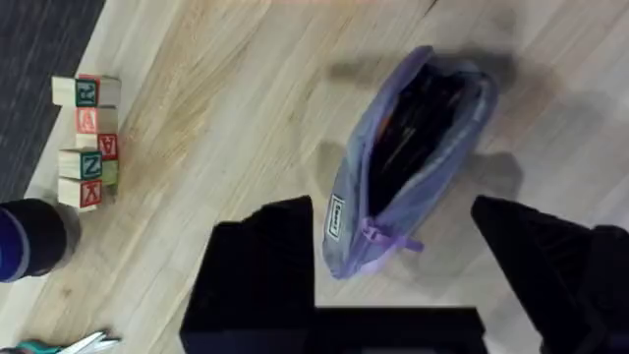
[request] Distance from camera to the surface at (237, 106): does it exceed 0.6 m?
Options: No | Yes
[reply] No
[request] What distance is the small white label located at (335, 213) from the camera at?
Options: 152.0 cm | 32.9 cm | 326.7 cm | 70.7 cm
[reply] 32.9 cm
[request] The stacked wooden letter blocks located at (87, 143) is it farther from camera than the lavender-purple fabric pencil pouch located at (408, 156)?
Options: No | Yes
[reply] Yes
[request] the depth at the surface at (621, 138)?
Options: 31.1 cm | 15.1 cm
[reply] 31.1 cm
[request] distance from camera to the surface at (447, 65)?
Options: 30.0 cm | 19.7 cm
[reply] 30.0 cm
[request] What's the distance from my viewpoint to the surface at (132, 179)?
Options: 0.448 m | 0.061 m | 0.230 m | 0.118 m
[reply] 0.448 m
